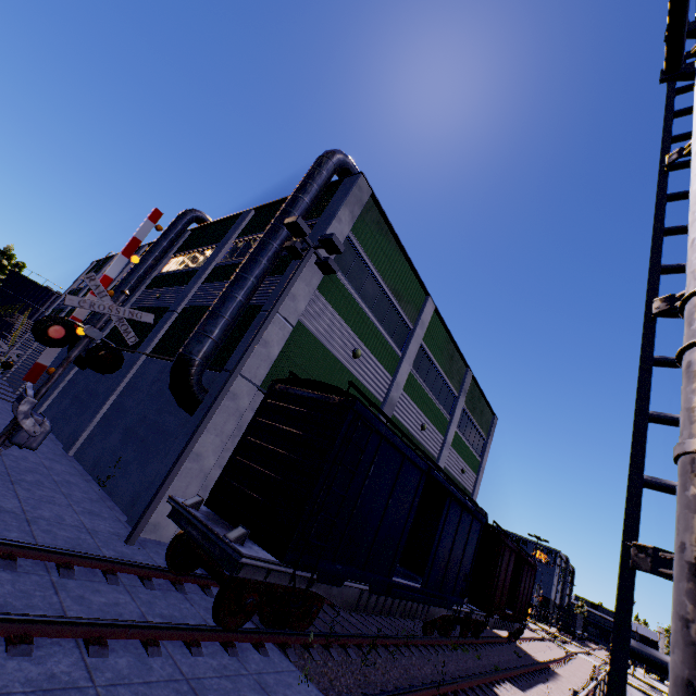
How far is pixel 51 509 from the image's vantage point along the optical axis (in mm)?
8070

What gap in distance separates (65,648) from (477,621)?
56.8 ft

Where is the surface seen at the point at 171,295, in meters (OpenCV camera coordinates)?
(-9.92, -2.96, 19.53)

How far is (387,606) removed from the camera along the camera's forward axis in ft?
31.6

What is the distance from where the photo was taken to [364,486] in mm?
8078

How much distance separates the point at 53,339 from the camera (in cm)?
796

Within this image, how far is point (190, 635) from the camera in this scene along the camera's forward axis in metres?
5.55

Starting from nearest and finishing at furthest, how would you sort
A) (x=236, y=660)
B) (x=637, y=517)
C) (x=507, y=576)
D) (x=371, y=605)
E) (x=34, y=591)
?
(x=637, y=517), (x=34, y=591), (x=236, y=660), (x=371, y=605), (x=507, y=576)

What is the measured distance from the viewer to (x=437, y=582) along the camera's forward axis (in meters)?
11.7

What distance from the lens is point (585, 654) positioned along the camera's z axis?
4450 centimetres

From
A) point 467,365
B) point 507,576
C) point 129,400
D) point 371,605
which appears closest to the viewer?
point 371,605

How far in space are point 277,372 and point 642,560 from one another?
36.9 ft

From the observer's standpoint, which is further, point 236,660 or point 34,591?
point 236,660

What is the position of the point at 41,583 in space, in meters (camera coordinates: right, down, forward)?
(-4.60, 3.54, 5.23)

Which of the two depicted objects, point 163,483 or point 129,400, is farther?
point 129,400

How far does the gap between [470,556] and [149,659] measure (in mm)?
12559

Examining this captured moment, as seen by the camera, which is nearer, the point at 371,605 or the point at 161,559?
the point at 161,559

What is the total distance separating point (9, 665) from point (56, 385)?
21.8 meters

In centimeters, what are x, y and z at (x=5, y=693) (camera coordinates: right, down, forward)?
(-327, 330, 333)

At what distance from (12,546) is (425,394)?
1841 cm

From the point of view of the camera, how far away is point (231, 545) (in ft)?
19.6

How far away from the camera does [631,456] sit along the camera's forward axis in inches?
93.1

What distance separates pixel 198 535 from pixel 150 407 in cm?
811
